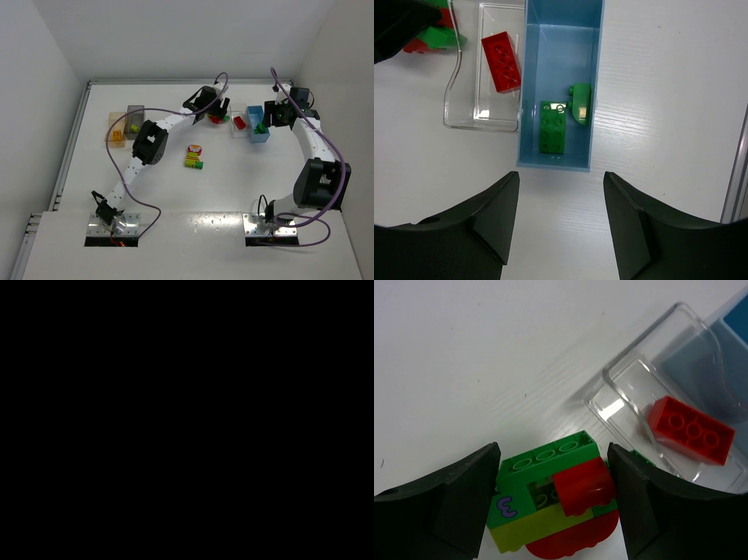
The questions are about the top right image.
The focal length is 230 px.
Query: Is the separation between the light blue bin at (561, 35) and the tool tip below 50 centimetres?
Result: Yes
